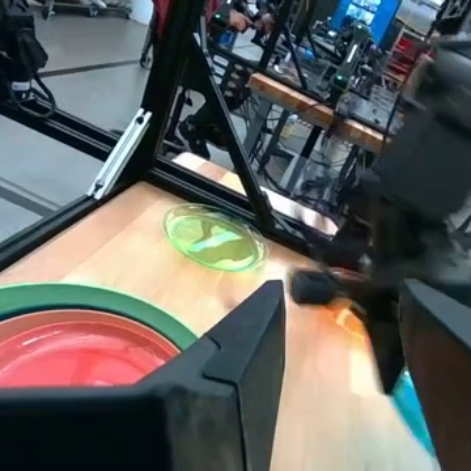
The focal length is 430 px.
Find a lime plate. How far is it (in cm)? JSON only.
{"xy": [213, 238], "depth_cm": 61.1}
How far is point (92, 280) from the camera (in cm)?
45.0
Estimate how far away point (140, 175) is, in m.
0.663
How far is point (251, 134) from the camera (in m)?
2.028
